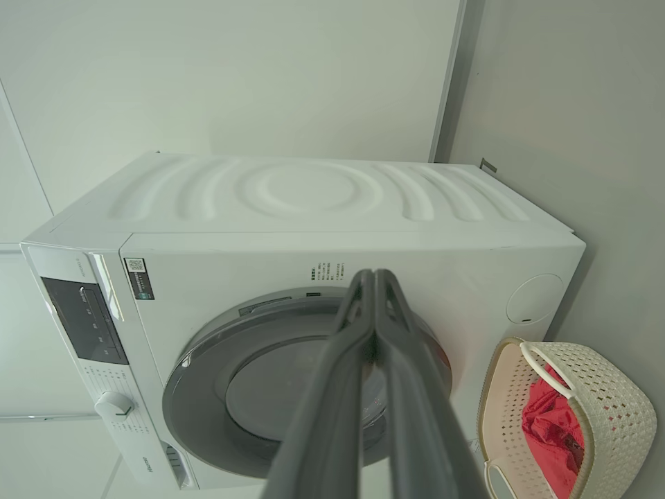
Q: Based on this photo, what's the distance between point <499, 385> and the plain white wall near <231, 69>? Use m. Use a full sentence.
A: The distance from point <499, 385> to the plain white wall near <231, 69> is 0.922 metres.
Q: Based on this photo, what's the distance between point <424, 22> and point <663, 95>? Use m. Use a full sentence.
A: The distance from point <424, 22> to point <663, 95> is 0.589 metres.
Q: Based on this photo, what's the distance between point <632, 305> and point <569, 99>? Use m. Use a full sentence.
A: The distance from point <632, 305> to point <569, 99> is 0.356 metres.
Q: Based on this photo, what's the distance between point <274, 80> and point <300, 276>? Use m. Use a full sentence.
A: The distance from point <274, 80> to point <300, 276> is 0.674 metres.
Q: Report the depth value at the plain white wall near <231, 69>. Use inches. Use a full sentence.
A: The plain white wall near <231, 69> lies at roughly 34.7 inches from the camera.
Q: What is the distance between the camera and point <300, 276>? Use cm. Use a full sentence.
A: Point <300, 276> has a depth from the camera of 40.6 centimetres.
